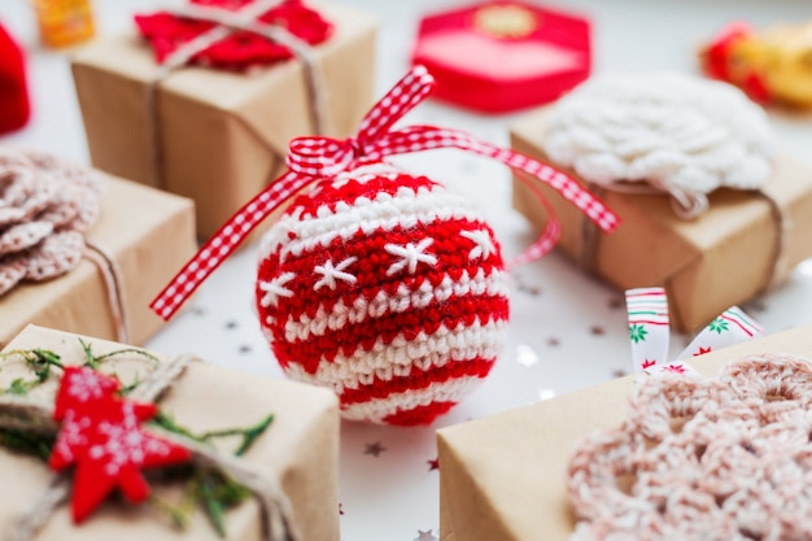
the spot at pixel (366, 251) z-depth ... 39.4 cm.
distance camera to the white crocheted doily located at (663, 135) ... 46.8 cm.
the spot at pixel (725, 135) depth value ... 46.7 cm.
the red and white striped ball located at (383, 293) → the white crocheted doily located at (663, 135) length ... 12.7 cm.
viewer distance to the red and white striped ball located at (383, 293) ... 39.2 cm.
